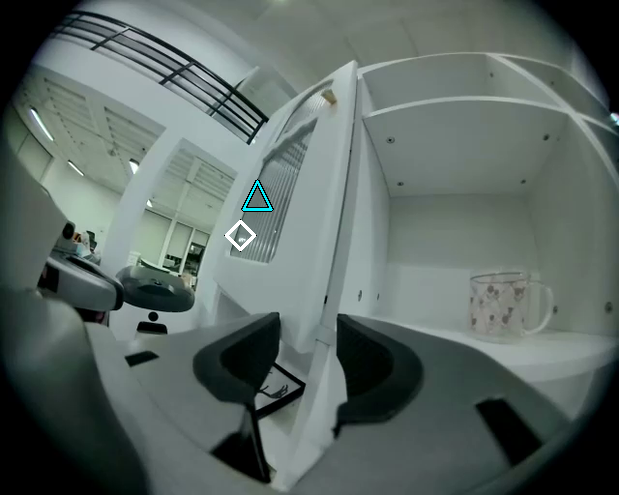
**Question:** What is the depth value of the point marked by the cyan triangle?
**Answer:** 287 mm

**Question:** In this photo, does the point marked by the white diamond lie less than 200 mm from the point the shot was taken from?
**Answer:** no

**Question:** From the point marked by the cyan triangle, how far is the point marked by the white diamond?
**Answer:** 90 mm

